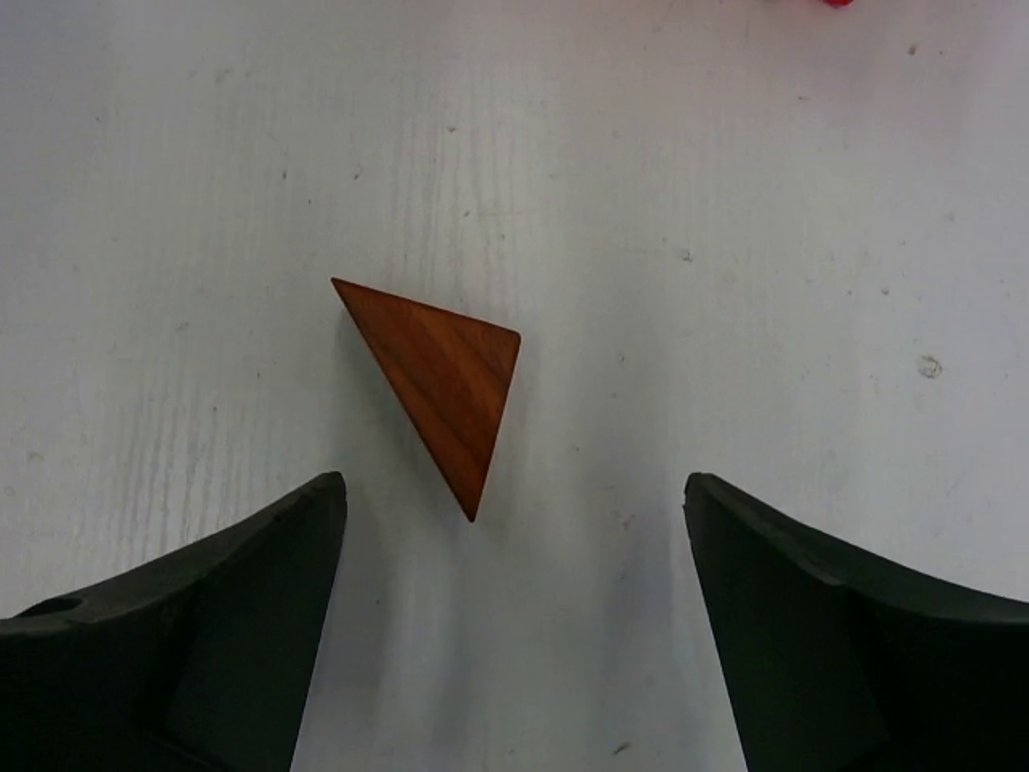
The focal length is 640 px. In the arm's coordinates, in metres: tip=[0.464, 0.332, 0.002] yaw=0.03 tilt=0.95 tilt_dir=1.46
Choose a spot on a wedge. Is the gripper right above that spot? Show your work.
Wedge: pixel (434, 377)
Going straight down, the gripper lands at: (509, 468)
Error right in the picture ≈ -0.021 m
Error up in the picture ≈ 0.022 m
Picture right, in the arm's axes = (cos(yaw), sin(yaw)) = (cos(0.03), sin(0.03)) = (1.000, 0.030)
Picture up, in the arm's axes = (-sin(yaw), cos(yaw)) = (-0.030, 1.000)
Move = error right × picture right + error up × picture up = -0.021 × (1.000, 0.030) + 0.022 × (-0.030, 1.000) = (-0.022, 0.021) m
Target = tip + move = (0.464, 0.332) + (-0.022, 0.021) = (0.442, 0.353) m
Distance to move = √((-0.022)² + 0.021²) = 0.030 m
Lined up (within 0.02 m)? 0.030 ≥ 0.02, so no
